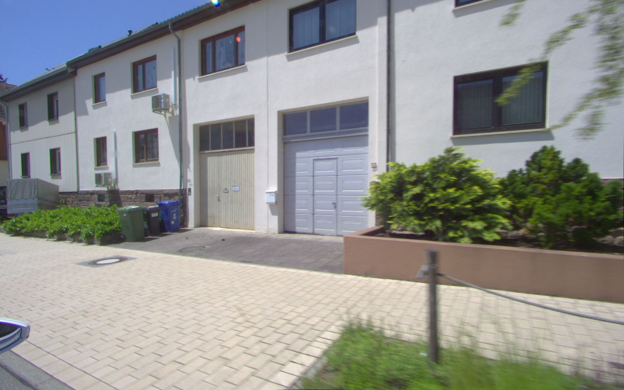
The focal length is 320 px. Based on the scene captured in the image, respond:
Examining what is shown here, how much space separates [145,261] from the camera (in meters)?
7.10

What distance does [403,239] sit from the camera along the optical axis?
6.05m

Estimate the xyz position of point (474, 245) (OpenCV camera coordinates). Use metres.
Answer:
(2.41, 0.64, 4.72)

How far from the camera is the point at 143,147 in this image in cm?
1396

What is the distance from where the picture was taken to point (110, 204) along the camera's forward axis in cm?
1462

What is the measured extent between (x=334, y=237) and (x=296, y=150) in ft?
9.29

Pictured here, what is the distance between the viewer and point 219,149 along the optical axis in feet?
44.1

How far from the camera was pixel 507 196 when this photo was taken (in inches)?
209

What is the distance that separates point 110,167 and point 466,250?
15444mm

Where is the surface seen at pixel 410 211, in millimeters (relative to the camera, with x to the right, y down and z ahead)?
(1729, 174, 5598)

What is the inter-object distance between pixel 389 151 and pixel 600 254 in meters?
4.49

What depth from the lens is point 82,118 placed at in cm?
1580

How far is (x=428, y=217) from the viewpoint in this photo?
17.4 feet

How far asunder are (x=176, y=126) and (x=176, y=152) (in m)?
0.97

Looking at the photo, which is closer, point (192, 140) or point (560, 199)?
point (560, 199)

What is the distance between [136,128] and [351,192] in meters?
10.1

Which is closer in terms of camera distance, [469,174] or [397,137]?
[469,174]

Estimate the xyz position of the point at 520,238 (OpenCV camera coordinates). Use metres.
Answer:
(4.10, 0.71, 6.29)

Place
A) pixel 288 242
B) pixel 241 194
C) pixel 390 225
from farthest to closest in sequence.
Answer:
pixel 241 194, pixel 288 242, pixel 390 225

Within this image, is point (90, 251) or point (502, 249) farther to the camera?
point (90, 251)

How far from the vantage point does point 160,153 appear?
12735mm

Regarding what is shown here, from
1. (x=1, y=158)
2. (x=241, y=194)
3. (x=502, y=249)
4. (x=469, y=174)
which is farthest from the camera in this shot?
(x=1, y=158)

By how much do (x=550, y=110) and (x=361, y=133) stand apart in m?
4.11
